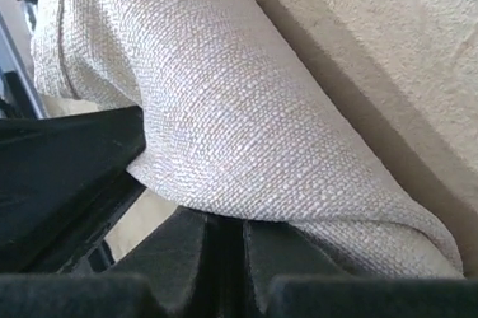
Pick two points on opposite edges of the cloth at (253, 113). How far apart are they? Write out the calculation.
Physical size ≈ 4.1 cm
Endpoints: (157, 192), (306, 70)
Apparent size = √((306 - 157)² + (192 - 70)²) = 193 px
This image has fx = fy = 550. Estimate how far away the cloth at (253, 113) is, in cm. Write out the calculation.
Depth = focal length × physical size / apparent size = 550 × 4.1 / 193 = 11.7 cm
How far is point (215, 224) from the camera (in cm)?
10.2
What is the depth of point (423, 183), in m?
0.12
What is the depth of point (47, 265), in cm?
13.2
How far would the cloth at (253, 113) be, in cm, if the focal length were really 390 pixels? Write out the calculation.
Depth = focal length × physical size / apparent size = 390 × 4.1 / 193 = 8.3 cm
